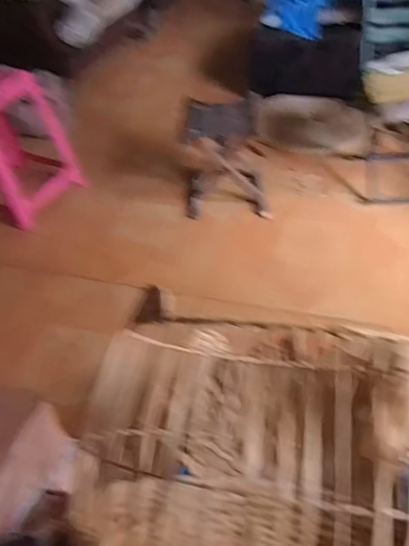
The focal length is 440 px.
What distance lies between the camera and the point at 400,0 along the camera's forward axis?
4.399ft

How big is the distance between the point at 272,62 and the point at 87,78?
1.03 m

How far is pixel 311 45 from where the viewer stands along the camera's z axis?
6.217ft

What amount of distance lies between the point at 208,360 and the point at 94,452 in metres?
0.26

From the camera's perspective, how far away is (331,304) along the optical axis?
1.29 meters

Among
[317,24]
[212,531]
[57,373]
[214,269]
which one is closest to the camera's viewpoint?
[212,531]

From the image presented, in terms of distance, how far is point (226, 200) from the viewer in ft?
5.10

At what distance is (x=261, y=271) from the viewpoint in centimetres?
135.9

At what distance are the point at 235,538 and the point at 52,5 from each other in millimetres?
2243

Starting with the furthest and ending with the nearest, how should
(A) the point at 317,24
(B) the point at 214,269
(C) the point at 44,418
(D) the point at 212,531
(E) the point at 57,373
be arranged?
(A) the point at 317,24
(B) the point at 214,269
(E) the point at 57,373
(D) the point at 212,531
(C) the point at 44,418

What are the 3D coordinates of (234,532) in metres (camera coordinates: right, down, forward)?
(0.054, 0.462, 0.785)

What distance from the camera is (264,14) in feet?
6.54

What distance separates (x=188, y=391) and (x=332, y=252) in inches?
28.55

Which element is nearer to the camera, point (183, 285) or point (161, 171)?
point (183, 285)

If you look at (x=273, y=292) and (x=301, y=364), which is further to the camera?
(x=273, y=292)

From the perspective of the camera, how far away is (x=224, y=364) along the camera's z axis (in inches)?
33.95

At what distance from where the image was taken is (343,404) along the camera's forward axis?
2.663ft

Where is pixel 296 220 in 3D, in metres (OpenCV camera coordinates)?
(0.305, -0.172, 1.430)

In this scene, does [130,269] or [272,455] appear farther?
[130,269]

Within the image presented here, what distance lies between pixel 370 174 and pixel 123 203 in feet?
3.21

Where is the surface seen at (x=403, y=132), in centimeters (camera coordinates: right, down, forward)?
(79.0, -55.5, 169.6)

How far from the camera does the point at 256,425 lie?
849 millimetres

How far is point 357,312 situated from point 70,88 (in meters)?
1.86
